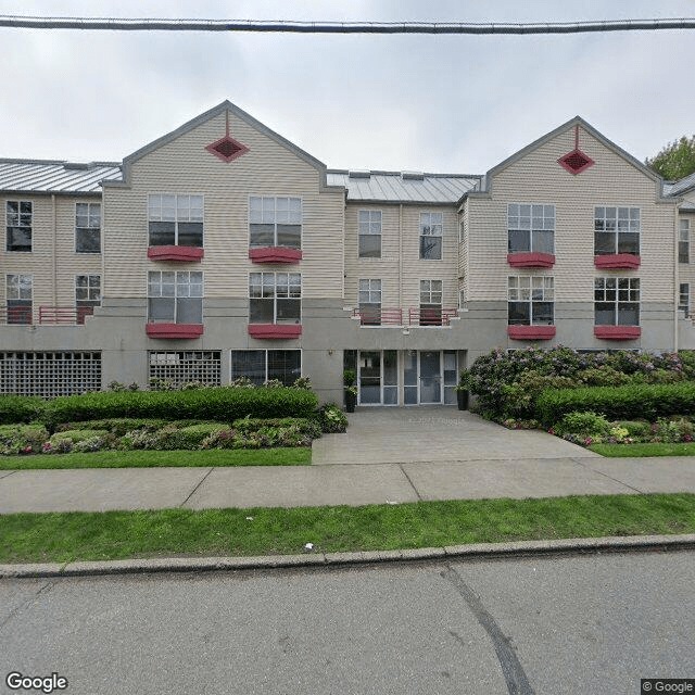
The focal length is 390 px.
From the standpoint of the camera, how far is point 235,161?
50.2 ft

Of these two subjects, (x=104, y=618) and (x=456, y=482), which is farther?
(x=456, y=482)

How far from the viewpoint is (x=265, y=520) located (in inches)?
205

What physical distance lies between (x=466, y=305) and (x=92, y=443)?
13.7 m

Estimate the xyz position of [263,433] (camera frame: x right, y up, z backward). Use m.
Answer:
(-2.14, -2.19, -9.92)

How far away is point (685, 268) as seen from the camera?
65.0 feet

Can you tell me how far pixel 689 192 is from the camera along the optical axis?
21.8m

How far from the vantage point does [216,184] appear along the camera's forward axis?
1522cm

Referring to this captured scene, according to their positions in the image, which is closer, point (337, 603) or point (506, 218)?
point (337, 603)

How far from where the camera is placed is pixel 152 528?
16.4 feet

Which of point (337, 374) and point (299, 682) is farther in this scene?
point (337, 374)

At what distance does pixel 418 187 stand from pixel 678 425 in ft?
49.9

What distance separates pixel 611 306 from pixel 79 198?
23.5m

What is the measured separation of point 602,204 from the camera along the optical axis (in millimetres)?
16797

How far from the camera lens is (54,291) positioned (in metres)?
17.0

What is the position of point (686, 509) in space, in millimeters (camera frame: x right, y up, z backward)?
(4815, -2303, -5547)

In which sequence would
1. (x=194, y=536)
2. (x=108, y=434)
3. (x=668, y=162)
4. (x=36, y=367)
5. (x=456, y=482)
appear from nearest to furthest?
(x=194, y=536)
(x=456, y=482)
(x=108, y=434)
(x=36, y=367)
(x=668, y=162)

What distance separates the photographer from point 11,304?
17.0 m

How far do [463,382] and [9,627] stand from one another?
14.4 meters

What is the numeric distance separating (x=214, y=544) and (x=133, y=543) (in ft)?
3.17

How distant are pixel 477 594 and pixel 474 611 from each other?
268 mm

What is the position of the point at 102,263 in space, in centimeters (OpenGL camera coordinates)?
(-924, 318, -1475)

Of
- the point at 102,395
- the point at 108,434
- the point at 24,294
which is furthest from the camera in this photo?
the point at 24,294
